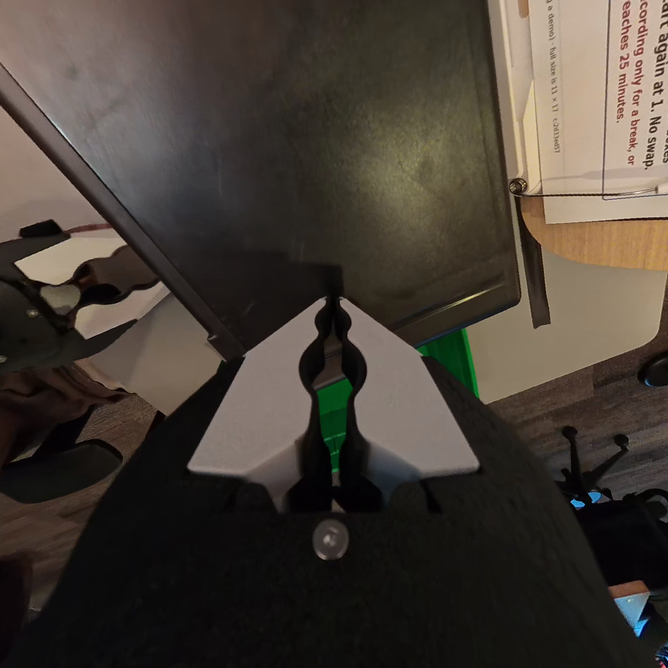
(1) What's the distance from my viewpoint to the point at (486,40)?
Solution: 10.1 cm
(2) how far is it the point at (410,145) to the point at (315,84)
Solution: 4.1 cm
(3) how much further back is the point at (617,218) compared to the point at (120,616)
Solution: 14.8 cm
